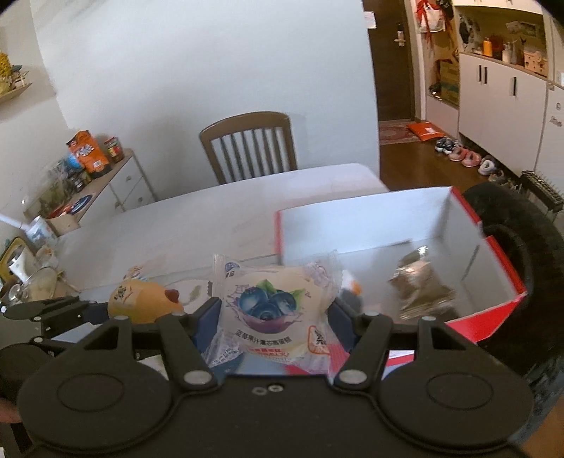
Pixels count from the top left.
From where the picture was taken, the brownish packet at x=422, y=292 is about 0.299 meters away.
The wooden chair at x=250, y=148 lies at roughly 1.253 meters from the camera.
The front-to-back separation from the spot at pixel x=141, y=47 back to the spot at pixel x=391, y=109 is 1.684 meters.
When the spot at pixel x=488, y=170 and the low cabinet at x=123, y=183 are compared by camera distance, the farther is the spot at pixel x=488, y=170.
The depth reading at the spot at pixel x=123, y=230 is 0.652 meters.
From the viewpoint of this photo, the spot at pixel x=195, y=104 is 1.090 meters away.
